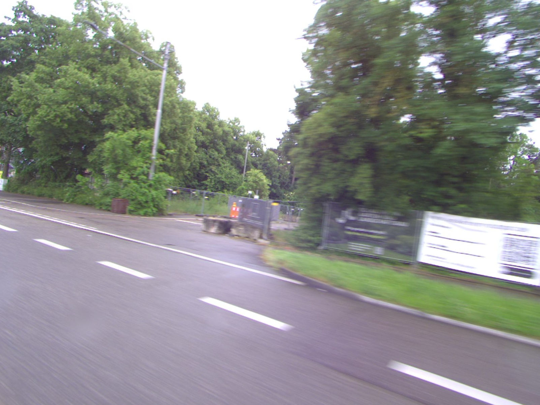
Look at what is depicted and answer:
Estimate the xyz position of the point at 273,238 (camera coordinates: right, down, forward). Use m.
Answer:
(0.18, 1.90, 18.26)

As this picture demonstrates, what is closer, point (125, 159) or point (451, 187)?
point (451, 187)

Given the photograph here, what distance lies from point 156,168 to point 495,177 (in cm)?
2005

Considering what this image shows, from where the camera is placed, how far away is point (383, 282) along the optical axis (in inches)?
299

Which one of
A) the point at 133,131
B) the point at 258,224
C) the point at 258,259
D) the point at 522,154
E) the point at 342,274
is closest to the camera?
the point at 342,274

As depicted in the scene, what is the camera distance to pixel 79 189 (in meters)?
23.7

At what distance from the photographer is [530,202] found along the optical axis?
44.1 feet

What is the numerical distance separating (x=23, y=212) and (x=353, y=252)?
14442 millimetres

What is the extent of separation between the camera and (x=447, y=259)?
1081 cm

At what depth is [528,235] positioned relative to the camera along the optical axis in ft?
31.9

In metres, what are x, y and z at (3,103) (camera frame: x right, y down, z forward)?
(-19.79, -7.06, 25.75)

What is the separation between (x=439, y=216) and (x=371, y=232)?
2343mm

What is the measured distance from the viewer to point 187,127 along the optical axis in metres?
30.8

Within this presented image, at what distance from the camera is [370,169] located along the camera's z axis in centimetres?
1102

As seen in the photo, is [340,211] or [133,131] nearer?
[340,211]

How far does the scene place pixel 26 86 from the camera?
21.4m

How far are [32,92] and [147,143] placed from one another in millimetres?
7558

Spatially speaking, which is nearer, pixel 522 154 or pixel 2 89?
pixel 522 154

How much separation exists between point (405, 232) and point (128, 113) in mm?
19688

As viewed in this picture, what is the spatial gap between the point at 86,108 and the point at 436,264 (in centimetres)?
2177

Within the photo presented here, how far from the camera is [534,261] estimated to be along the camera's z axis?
375 inches

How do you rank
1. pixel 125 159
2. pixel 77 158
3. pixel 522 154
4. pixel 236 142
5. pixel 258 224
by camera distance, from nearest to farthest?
pixel 522 154, pixel 258 224, pixel 125 159, pixel 77 158, pixel 236 142

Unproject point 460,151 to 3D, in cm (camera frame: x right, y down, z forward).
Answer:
(550, -143, 948)
